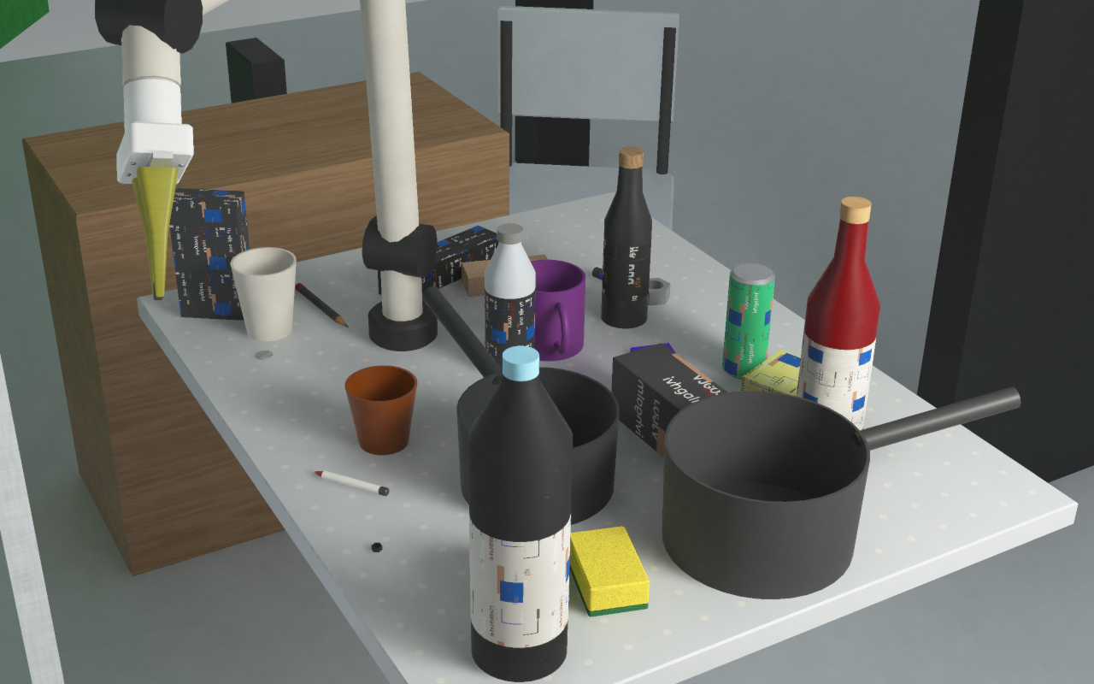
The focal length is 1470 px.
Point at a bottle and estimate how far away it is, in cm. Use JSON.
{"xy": [509, 295], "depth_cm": 170.9}
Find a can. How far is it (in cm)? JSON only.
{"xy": [748, 318], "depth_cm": 173.3}
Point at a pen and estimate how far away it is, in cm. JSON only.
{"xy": [353, 482], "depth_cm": 156.6}
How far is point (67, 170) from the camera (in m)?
2.709
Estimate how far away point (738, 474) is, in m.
1.576
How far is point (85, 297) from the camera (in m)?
2.641
